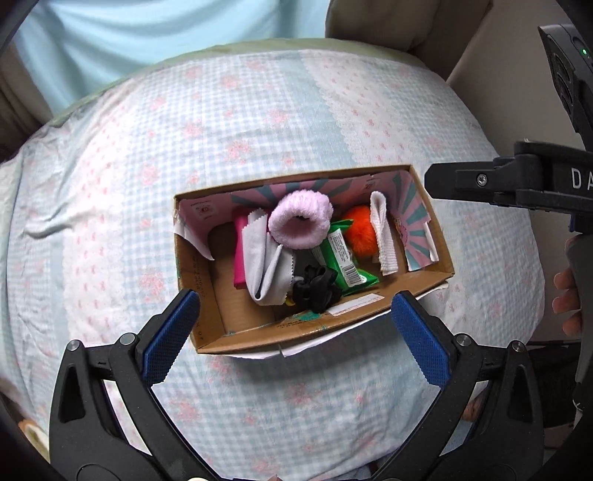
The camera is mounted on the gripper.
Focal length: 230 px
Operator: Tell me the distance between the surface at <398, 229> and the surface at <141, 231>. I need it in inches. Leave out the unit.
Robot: 16.4
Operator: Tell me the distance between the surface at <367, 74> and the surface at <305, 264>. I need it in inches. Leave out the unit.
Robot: 20.8
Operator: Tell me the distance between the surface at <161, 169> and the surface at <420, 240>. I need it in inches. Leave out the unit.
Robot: 17.2
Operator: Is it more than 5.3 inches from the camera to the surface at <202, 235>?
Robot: yes
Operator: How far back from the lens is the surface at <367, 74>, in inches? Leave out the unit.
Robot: 19.4
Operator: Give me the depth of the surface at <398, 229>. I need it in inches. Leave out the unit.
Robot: 13.5
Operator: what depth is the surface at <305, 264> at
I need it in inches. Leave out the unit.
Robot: 11.7
